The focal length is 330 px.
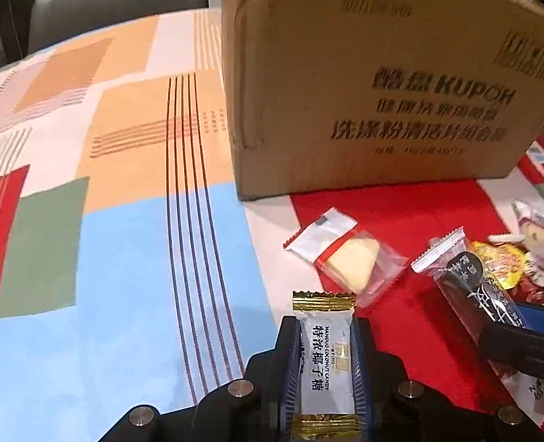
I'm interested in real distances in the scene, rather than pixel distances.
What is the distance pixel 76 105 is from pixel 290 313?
307 millimetres

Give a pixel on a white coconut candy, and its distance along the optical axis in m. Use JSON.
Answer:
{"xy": [326, 362], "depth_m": 0.112}

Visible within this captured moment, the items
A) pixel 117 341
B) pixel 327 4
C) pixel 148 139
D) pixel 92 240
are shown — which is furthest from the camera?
pixel 148 139

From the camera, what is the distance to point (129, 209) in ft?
0.674

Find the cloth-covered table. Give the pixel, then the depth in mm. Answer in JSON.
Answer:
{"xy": [61, 228], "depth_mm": 196}

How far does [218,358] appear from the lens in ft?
0.492

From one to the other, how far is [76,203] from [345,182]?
19.0 cm

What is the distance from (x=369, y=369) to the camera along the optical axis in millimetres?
82

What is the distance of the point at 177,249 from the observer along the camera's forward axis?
18.8cm

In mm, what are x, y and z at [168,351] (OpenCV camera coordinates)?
(-54, 64, 151)

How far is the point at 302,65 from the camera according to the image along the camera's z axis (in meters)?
0.135

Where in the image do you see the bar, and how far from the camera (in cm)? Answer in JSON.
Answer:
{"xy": [468, 287], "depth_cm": 12.7}

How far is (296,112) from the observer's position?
0.157 m

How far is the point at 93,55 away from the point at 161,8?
0.204m

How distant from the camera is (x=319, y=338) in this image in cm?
11.7

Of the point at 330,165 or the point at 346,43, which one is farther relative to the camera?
the point at 330,165

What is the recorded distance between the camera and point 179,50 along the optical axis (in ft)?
1.185

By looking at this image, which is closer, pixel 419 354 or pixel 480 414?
pixel 480 414

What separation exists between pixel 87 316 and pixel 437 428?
6.91 inches

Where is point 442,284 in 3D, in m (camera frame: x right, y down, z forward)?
(0.079, 0.029, 0.137)
